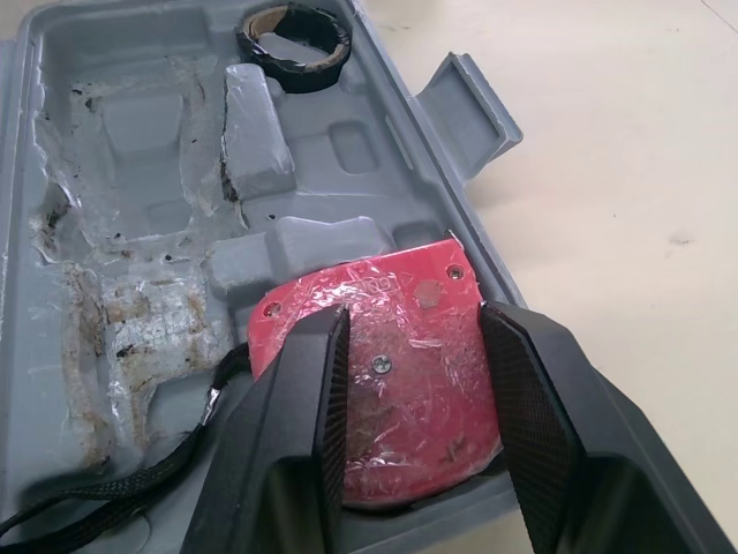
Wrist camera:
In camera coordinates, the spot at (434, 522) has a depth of 8.9 centimetres.
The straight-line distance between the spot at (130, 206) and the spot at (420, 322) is 9.8 centimetres.
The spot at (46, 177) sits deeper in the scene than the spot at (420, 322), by 2.6 centimetres.
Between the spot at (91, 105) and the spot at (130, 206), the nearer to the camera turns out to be the spot at (130, 206).
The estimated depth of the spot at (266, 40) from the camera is 17.9 centimetres.
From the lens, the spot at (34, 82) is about 14.8 centimetres away.
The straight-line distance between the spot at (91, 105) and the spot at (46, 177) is 4.8 centimetres.
